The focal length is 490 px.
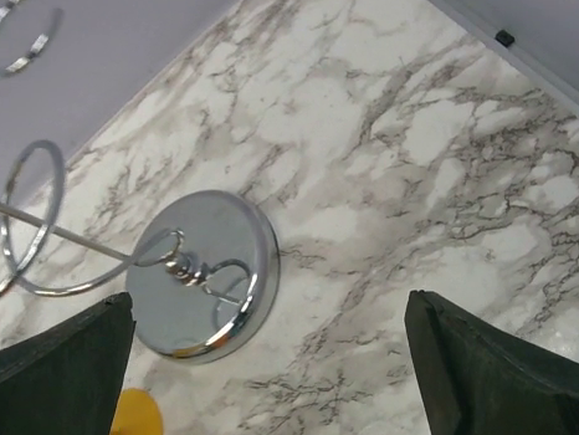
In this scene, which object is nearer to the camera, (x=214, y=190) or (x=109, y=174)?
(x=214, y=190)

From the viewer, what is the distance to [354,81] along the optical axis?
0.42 m

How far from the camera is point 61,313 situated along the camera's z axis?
18.90 inches

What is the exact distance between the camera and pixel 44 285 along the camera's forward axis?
1.669 feet

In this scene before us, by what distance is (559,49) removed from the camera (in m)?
0.35

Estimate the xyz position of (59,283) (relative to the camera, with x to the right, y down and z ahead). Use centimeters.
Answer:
(-23.8, 6.9, 49.8)

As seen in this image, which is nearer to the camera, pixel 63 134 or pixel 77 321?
pixel 77 321

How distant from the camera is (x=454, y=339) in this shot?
0.11 metres

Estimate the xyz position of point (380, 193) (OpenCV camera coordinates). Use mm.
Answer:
(69, -18, 367)

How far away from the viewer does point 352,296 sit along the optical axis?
34.7cm

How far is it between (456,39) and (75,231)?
1.352 ft

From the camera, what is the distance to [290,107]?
43.9 centimetres

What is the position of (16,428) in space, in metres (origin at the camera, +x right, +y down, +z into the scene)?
(-0.048, 0.037, 0.084)

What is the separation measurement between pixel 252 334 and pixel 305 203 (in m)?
0.11

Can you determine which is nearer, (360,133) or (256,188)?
(360,133)

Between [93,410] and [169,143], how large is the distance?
1.333 ft

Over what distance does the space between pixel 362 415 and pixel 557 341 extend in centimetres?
12.8

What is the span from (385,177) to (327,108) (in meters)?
0.09

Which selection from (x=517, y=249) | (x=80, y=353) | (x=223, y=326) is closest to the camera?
(x=80, y=353)

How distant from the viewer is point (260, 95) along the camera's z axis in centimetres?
46.2

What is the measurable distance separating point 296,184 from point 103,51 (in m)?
0.27

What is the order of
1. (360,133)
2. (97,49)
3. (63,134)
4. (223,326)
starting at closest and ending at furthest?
(223,326)
(360,133)
(97,49)
(63,134)

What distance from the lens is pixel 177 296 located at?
0.39 meters
